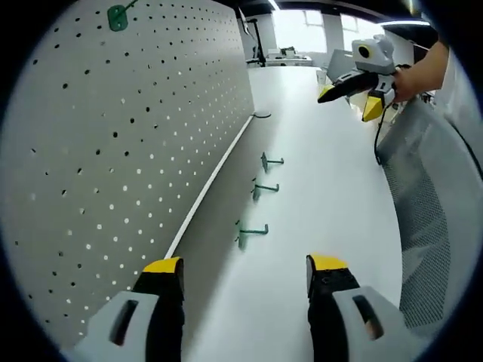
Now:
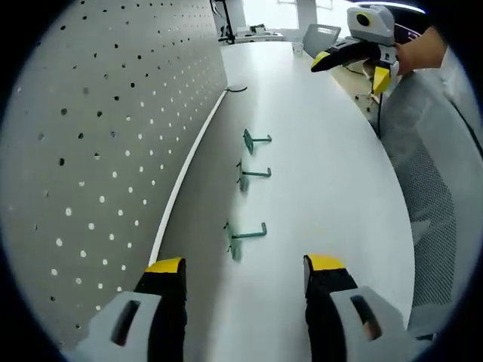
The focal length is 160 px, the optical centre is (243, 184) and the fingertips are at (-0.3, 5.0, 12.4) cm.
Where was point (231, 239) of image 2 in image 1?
[239, 232]
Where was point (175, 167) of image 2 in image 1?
[197, 186]
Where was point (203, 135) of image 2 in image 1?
[227, 157]
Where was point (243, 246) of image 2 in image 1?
[249, 240]
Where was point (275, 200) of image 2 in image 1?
[279, 208]
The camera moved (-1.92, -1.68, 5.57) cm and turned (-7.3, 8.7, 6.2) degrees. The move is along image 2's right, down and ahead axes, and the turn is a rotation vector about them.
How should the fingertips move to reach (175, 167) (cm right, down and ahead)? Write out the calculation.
Match in image 1: (197, 186)
Lens distortion: small
Corrected for the turn = (197, 186) rotated by (7.3, -8.7, -6.2) degrees = (168, 172)
Parallax in x = 168 − 175 = -7 px, too small to triangulate
Depth by eye ≈ 21.1 cm
Right of the camera ≈ -9.7 cm
Down from the camera ≈ -2.3 cm
Offset = (right, down, depth) − fingertips = (-9.7, -2.3, 21.1) − (-0.3, 5.0, 12.4) = (-9.4, -7.3, 8.7) cm
Between the fingers? no
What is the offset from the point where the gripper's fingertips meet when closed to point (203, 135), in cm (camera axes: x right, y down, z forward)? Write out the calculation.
Match in image 1: (227, 157)
Lens distortion: small
Corrected for the turn = (227, 157) rotated by (7.3, -8.7, -6.2) degrees = (197, 138)
Parallax in x = 197 − 203 = -6 px, too small to triangulate
Depth by eye ≈ 28.3 cm
Right of the camera ≈ -7.6 cm
Down from the camera ≈ -9.1 cm
Offset = (right, down, depth) − fingertips = (-7.6, -9.1, 28.3) − (-0.3, 5.0, 12.4) = (-7.3, -14.1, 15.9) cm
Between the fingers? no
